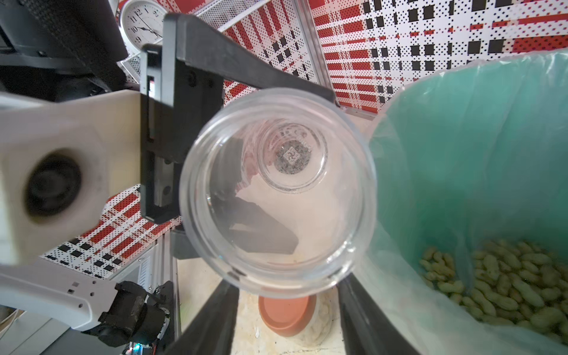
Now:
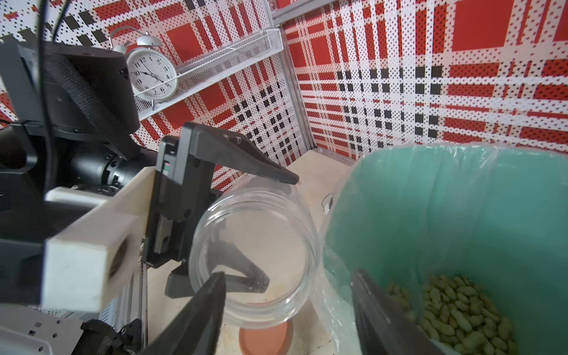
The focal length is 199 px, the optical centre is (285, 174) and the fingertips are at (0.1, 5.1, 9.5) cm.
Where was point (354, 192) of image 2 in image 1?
[390, 135]
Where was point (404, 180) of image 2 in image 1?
[461, 114]
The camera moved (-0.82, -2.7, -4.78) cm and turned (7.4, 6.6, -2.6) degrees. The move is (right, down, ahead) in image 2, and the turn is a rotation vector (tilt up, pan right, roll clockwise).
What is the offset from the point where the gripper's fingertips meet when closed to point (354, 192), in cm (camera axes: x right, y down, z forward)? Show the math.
Match in image 1: (390, 135)
Lens distortion: small, but non-square pixels can throw off triangulation
Depth ≈ 26.1 cm
Right of the camera ≈ 9.0 cm
Down from the camera ≈ 2.1 cm
Offset = (right, down, depth) − fingertips = (9.0, 2.1, 26.1) − (0.1, 5.1, 9.5) = (8.9, -3.0, 16.6) cm
Between the fingers? no
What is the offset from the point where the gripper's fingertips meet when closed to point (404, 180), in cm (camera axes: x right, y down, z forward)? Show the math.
Match in image 1: (461, 114)
Lens distortion: small, but non-square pixels can throw off triangulation
Depth ≈ 29.3 cm
Right of the camera = (x − centre x) × depth ÷ focal length = (404 − 285) × 29.3 ÷ 199 = 17.5 cm
Down from the camera = (y − centre y) × depth ÷ focal length = (180 − 174) × 29.3 ÷ 199 = 0.9 cm
Offset = (right, down, depth) − fingertips = (17.5, 0.9, 29.3) − (0.1, 5.1, 9.5) = (17.4, -4.2, 19.8) cm
Between the fingers? no
